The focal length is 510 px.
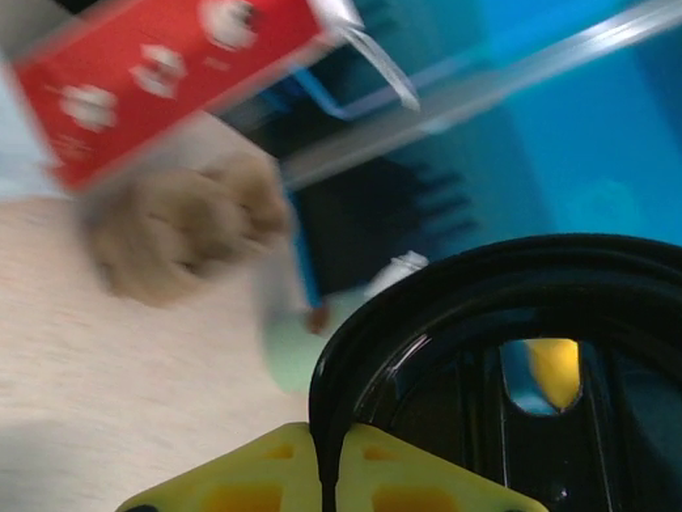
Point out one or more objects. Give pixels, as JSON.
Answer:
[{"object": "round black lid", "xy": [533, 384]}]

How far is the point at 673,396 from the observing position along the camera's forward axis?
94 millimetres

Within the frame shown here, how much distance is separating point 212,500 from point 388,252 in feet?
2.728

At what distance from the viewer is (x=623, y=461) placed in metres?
0.094

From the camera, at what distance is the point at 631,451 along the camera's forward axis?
3.71 inches

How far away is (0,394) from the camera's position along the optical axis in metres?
0.326

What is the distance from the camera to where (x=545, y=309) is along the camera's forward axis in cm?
9.0

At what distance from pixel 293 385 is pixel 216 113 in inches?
16.50

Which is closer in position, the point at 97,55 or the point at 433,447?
the point at 433,447

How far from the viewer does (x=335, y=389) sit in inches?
3.38

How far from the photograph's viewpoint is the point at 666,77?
77.0cm

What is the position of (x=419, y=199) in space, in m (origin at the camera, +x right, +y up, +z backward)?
(0.134, 0.096, -0.886)

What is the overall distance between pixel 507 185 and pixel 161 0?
2.032 feet

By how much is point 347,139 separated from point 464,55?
0.792ft

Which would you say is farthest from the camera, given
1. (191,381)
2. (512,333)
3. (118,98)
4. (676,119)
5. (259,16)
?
(676,119)

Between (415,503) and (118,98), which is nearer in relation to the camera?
(415,503)

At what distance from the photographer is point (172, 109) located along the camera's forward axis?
1.333 feet

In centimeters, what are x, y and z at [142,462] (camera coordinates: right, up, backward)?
(-16.7, -17.4, -41.6)
